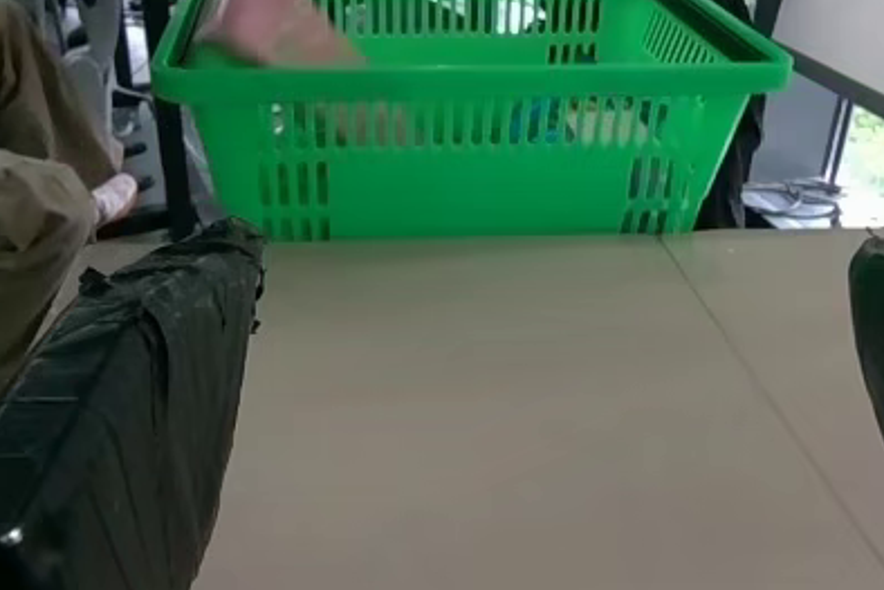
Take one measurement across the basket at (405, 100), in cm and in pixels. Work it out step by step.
Physical span ≈ 36.7 cm
Endpoints: (166, 99), (745, 103)
Span in pixels = √((745 − 166)² + (103 − 99)²) = 579 px
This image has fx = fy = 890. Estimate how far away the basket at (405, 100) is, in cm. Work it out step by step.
Depth = focal length × physical span ÷ span in pixels = 890 × 36.7 ÷ 579 = 56.4 cm
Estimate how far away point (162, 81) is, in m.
0.504
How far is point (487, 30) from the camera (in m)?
0.808
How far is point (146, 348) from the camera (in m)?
0.071
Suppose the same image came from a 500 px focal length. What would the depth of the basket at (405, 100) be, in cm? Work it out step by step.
Depth = focal length × physical span ÷ span in pixels = 500 × 36.7 ÷ 579 = 31.7 cm
